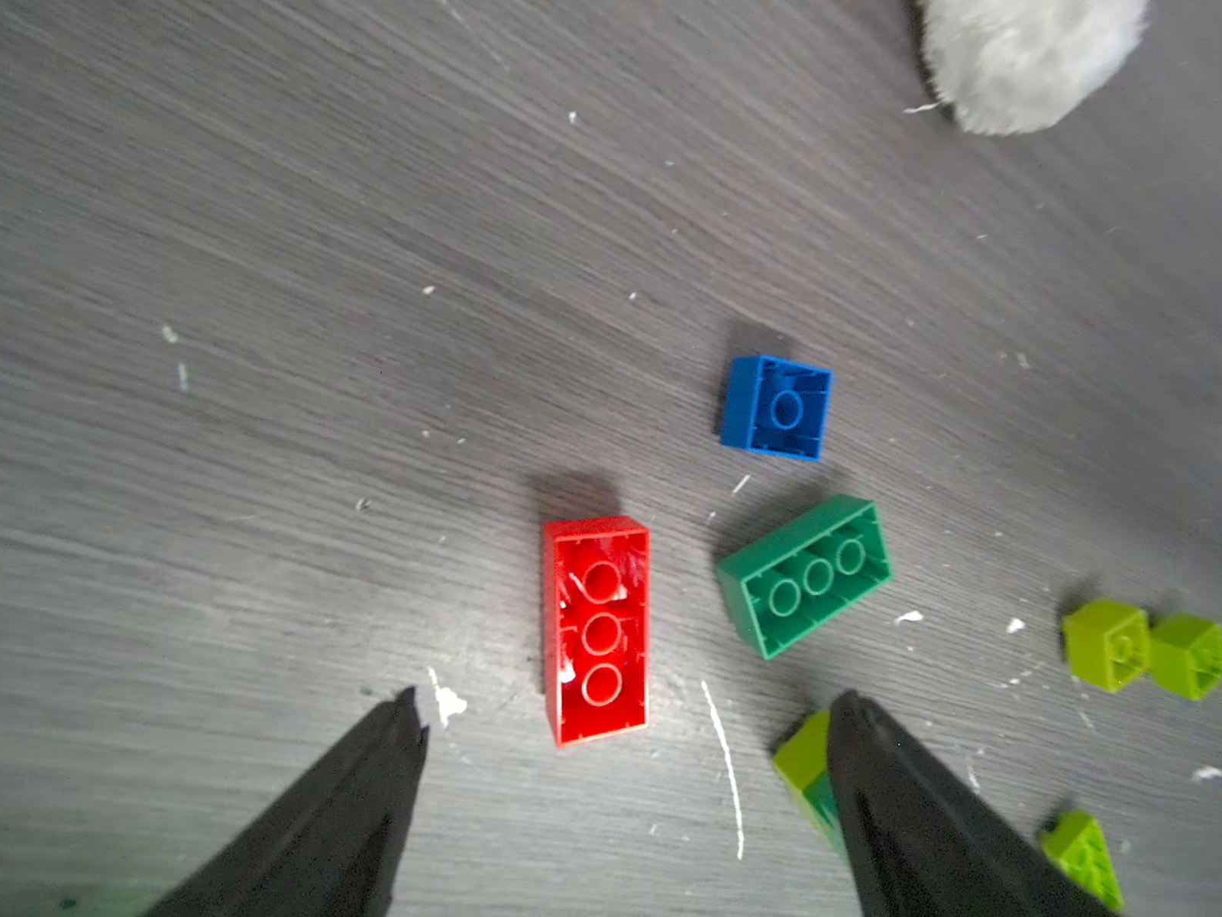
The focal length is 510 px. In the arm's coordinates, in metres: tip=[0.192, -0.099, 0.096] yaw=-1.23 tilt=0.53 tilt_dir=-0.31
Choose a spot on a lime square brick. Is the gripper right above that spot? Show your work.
Lime square brick: at (1190, 651)
Spot straight below the gripper: (541, 600)
Offset right in the image ≈ 0.365 m
Offset up in the image ≈ -0.073 m
Image right, in the arm's axes = (cos(yaw), sin(yaw)) = (cos(-1.23), sin(-1.23)) = (0.334, -0.942)
Image up, in the arm's axes = (-sin(yaw), cos(yaw)) = (0.942, 0.334)
Move = offset right × image right + offset up × image up = 0.365 × (0.334, -0.942) + (-0.073) × (0.942, 0.334) = (0.053, -0.368) m
Goal = tip + move = (0.192, -0.099) + (0.053, -0.368) = (0.245, -0.467) m
Distance to move = √(0.053² + (-0.368)²) = 0.372 m
Lined up (within 0.02 m)? 0.372 ≥ 0.02, so no
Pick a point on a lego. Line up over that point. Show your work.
Lego: at (808, 571)
Spot straight below the gripper: (541, 600)
Offset right in the image ≈ 0.106 m
Offset up in the image ≈ -0.004 m
Image right, in the arm's axes = (cos(yaw), sin(yaw)) = (cos(-1.23), sin(-1.23)) = (0.334, -0.942)
Image up, in the arm's axes = (-sin(yaw), cos(yaw)) = (0.942, 0.334)
Move = offset right × image right + offset up × image up = 0.106 × (0.334, -0.942) + (-0.004) × (0.942, 0.334) = (0.032, -0.101) m
Goal = tip + move = (0.192, -0.099) + (0.032, -0.101) = (0.224, -0.200) m
Distance to move = √(0.032² + (-0.101)²) = 0.106 m
Already lined up (within 0.02 m)? 0.106 ≥ 0.02, so no
